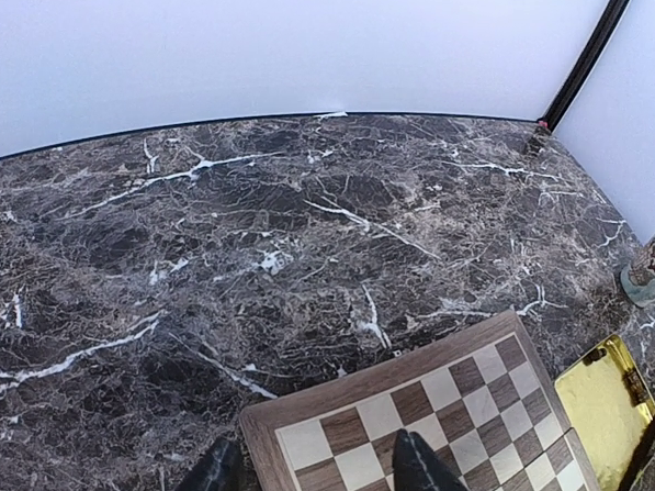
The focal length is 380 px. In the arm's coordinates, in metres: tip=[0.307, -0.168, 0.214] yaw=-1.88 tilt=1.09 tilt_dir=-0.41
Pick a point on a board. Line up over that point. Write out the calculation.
Board: pixel (474, 391)
Going straight down, the gripper lands at: (270, 483)
Gap right in the picture ≈ 0.173 m
Gap up in the picture ≈ 0.070 m
Picture right, in the arm's axes = (cos(yaw), sin(yaw)) = (cos(-1.88), sin(-1.88)) = (-0.304, -0.953)
Picture up, in the arm's axes = (-sin(yaw), cos(yaw)) = (0.953, -0.304)
Move = gap right × picture right + gap up × picture up = 0.173 × (-0.304, -0.953) + 0.070 × (0.953, -0.304) = (0.014, -0.186) m
Goal = tip + move = (0.307, -0.168) + (0.014, -0.186) = (0.321, -0.354) m
Distance to move = √(0.014² + (-0.186)²) = 0.187 m
Lined up to begin with (within 0.02 m)? 0.187 ≥ 0.02, so no
